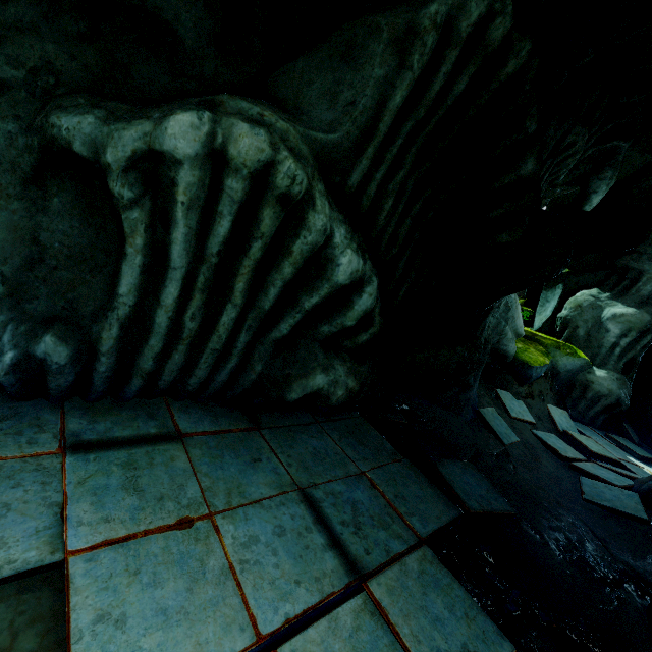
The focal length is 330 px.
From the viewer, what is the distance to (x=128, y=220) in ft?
7.01

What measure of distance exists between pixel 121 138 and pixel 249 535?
2.59 metres

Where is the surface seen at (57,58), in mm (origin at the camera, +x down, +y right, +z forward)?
(-1786, -1793, 2178)

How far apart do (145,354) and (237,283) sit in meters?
0.91

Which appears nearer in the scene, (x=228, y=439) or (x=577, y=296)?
(x=228, y=439)

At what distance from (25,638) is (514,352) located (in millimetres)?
8955

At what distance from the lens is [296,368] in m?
2.75

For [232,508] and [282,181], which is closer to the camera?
[282,181]

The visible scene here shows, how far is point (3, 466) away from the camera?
6.68 ft

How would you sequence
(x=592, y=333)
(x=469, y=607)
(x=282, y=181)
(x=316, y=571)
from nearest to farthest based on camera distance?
1. (x=282, y=181)
2. (x=316, y=571)
3. (x=469, y=607)
4. (x=592, y=333)

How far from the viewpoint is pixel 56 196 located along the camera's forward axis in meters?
2.24

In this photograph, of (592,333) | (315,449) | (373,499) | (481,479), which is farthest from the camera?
(592,333)

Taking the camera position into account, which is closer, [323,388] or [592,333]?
[323,388]

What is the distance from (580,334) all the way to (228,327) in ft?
34.9

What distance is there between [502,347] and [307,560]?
23.0ft

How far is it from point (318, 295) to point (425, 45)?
178cm

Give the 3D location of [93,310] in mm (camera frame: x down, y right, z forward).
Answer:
(-114, -1685, 2359)

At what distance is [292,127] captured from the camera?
2.09 m

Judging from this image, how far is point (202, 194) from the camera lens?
207 cm

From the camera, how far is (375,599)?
213 centimetres

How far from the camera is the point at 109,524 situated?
195 cm

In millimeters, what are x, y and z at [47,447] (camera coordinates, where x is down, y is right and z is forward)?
(834, -1910, 2234)

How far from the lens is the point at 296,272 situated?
97.4 inches
